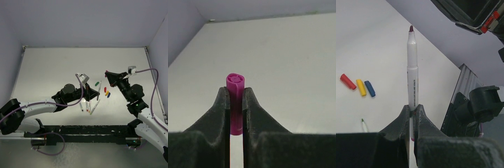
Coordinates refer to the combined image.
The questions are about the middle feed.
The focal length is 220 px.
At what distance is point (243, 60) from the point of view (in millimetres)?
647

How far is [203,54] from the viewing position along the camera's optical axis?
0.786 m

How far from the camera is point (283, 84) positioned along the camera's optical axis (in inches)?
20.29

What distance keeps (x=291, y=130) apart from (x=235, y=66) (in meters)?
0.284

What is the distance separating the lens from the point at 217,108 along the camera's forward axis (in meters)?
0.105

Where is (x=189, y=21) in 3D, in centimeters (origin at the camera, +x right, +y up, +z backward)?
(-27.2, 27.0, -92.0)

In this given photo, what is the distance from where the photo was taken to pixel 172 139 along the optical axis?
0.114ft

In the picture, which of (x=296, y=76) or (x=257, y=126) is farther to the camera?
(x=296, y=76)

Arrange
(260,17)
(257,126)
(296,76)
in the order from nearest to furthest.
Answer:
(257,126)
(296,76)
(260,17)

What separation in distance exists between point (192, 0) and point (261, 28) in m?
0.389

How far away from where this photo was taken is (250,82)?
1.872 ft

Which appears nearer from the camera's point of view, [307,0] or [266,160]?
[266,160]

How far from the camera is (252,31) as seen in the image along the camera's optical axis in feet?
2.411

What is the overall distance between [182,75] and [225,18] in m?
0.323

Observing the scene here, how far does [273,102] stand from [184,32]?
1.947ft

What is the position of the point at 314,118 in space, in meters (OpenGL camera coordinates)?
(0.117, -0.064, -0.426)

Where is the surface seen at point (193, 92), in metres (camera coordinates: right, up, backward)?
(-0.176, -0.024, -0.657)

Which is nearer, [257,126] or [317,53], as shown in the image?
[257,126]

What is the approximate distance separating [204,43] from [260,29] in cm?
24.6

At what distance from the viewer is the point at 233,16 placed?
87.1 cm

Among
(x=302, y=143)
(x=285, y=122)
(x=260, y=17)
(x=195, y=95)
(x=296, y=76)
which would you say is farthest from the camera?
(x=260, y=17)

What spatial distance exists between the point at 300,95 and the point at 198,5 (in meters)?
0.663

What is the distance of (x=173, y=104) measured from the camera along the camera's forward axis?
25.99 inches
